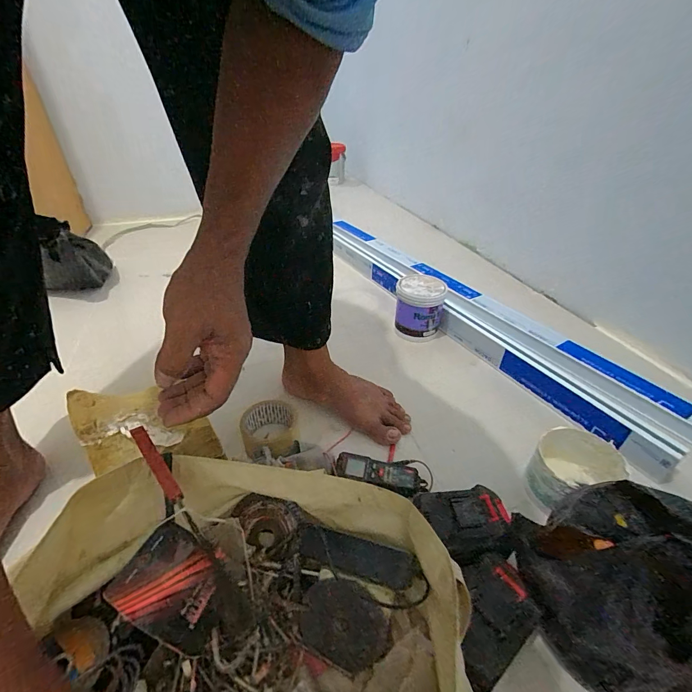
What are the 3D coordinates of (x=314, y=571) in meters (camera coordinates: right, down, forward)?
(-0.034, 0.241, 0.385)

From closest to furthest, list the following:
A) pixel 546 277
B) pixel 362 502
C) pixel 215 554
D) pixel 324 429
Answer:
pixel 215 554, pixel 362 502, pixel 324 429, pixel 546 277

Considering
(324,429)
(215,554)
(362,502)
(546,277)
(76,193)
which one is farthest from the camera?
(76,193)

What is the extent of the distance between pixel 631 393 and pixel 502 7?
1062 millimetres

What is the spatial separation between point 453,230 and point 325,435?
3.474 ft

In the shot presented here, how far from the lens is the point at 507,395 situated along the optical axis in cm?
70.7

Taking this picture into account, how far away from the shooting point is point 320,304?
0.568 meters

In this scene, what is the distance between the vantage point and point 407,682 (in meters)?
0.292

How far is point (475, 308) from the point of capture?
90.3 cm

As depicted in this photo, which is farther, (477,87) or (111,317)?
(111,317)

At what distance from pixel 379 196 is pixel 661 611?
1.911m

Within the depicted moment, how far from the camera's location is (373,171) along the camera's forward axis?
1.884m

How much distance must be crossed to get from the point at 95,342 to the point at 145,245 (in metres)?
0.443

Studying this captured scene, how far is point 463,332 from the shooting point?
826 mm

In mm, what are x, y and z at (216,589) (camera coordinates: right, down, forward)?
(-127, 238, 352)

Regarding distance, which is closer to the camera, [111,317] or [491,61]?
[491,61]

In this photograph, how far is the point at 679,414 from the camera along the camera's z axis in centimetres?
60.2

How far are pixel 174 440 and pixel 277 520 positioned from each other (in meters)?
0.166

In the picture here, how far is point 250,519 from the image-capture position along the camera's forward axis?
42.7cm

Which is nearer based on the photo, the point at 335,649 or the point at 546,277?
the point at 335,649

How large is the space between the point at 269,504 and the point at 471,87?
50.76 inches

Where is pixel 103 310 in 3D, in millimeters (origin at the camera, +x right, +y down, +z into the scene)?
(-944, -139, 1398)

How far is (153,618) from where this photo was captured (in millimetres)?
323
